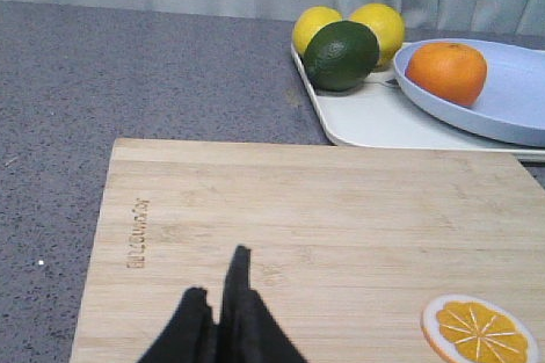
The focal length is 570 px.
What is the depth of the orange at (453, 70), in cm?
52.4
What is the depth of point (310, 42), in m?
0.579
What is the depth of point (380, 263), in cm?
34.7
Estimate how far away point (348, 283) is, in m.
0.330
